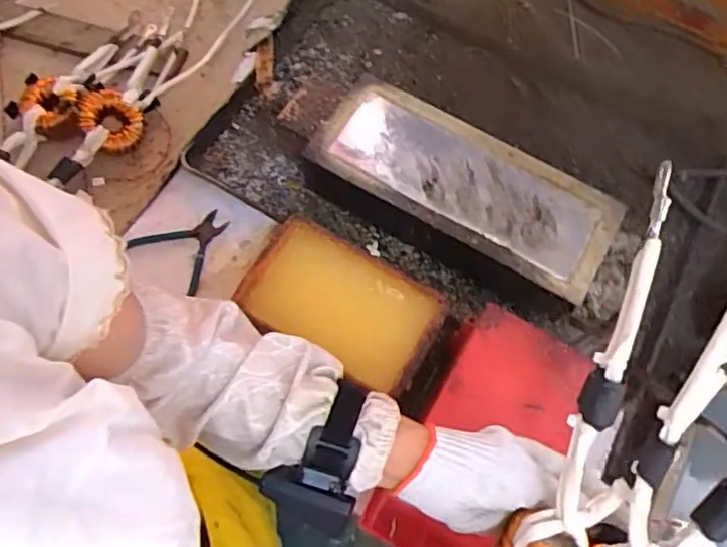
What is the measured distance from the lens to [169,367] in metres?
0.387

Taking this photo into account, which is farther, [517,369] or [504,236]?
[504,236]

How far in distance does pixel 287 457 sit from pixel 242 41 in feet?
1.981

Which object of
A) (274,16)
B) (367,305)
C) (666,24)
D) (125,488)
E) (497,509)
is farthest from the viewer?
(666,24)

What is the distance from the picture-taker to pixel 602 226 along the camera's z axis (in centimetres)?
67.8

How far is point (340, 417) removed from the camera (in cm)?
42.8

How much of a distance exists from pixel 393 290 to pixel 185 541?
38.0 cm

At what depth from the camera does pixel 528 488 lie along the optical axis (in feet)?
1.343

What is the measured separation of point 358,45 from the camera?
34.36 inches

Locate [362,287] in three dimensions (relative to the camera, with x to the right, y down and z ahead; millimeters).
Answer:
(-1, 14, 652)

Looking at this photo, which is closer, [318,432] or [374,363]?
[318,432]

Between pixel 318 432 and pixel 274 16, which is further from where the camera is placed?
pixel 274 16

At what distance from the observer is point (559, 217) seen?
26.84 inches

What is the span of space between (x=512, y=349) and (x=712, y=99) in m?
0.563

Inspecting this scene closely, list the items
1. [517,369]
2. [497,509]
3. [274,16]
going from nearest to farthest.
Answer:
1. [497,509]
2. [517,369]
3. [274,16]

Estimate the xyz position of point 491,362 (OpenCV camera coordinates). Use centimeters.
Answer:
(12.0, 8.4, 57.8)

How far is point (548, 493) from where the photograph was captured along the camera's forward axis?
417 mm

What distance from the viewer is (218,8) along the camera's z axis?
2.912 feet

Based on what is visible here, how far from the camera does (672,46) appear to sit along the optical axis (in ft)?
3.030

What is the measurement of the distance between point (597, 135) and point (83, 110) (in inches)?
26.26

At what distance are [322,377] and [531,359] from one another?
9.03 inches

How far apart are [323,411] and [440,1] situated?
0.767 m

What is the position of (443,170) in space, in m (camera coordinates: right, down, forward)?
(0.090, -0.116, 0.694)
